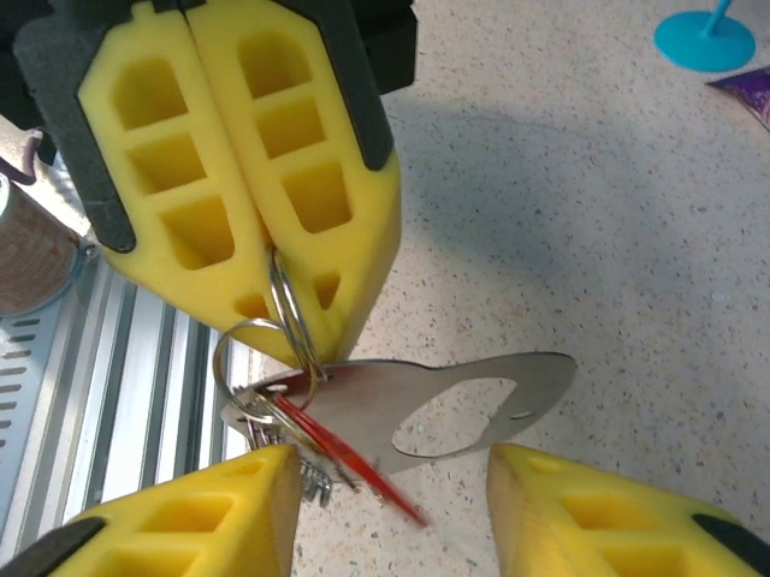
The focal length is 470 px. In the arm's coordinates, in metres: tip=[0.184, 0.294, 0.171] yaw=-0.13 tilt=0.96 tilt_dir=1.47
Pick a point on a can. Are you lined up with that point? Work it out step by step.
Can: pixel (41, 253)
Spot straight below the gripper: (408, 516)
Error right in the picture ≈ -0.221 m
Error up in the picture ≈ 0.145 m
Picture right, in the arm's axes = (cos(yaw), sin(yaw)) = (cos(-0.13), sin(-0.13)) = (0.992, -0.130)
Picture up, in the arm's axes = (-sin(yaw), cos(yaw)) = (0.130, 0.992)
Move = error right · picture right + error up · picture up = -0.221 · (0.992, -0.130) + 0.145 · (0.130, 0.992) = (-0.200, 0.173) m
New position = tip + move = (0.184, 0.294) + (-0.200, 0.173) = (-0.016, 0.467) m
Distance to move = √((-0.200)² + 0.173²) = 0.264 m
Lined up (within 0.02 m)? 0.264 ≥ 0.02, so no
